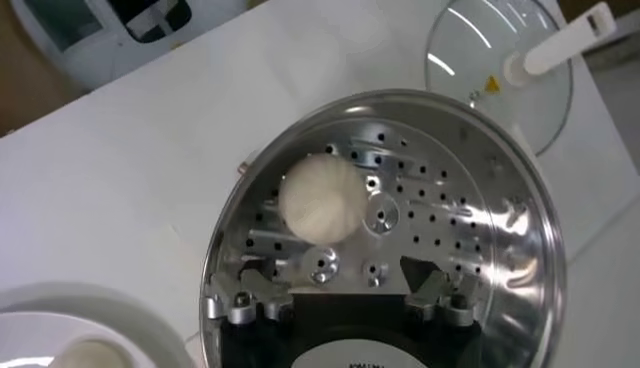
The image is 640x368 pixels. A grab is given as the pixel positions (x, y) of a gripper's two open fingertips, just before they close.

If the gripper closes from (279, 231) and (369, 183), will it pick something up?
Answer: Yes

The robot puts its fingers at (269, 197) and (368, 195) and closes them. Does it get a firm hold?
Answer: No

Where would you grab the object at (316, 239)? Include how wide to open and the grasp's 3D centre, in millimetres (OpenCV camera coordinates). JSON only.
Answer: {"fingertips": [[276, 224], [365, 175]], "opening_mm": 89, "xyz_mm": [-1, 12, 281]}

